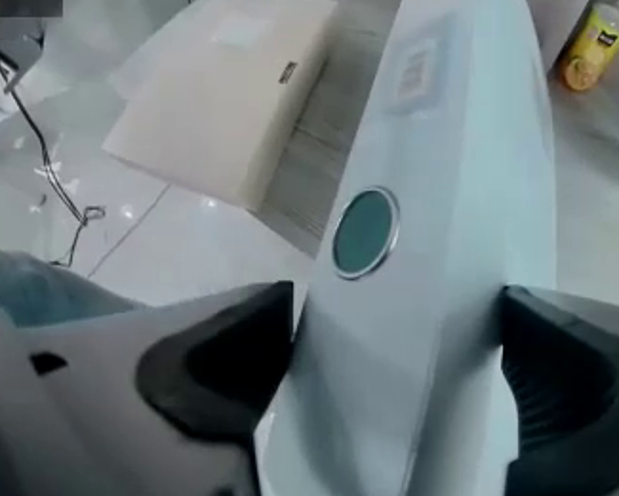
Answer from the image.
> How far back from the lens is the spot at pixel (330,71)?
about 36 cm
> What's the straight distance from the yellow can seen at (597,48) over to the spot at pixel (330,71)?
about 37 cm
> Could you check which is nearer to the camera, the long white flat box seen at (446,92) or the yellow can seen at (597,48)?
the long white flat box
